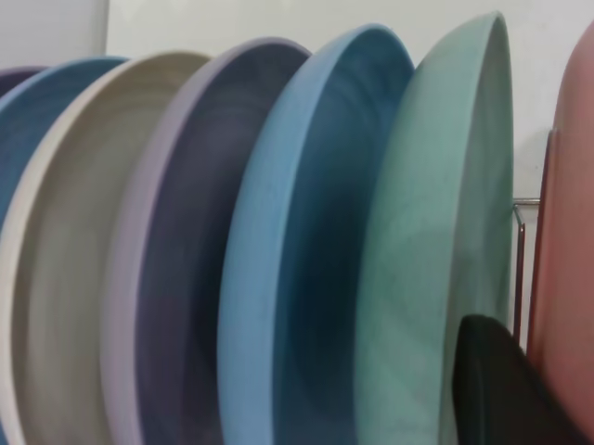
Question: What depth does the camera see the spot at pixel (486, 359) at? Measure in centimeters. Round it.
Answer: 11 cm.

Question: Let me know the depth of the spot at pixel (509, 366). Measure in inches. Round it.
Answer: 4 in.

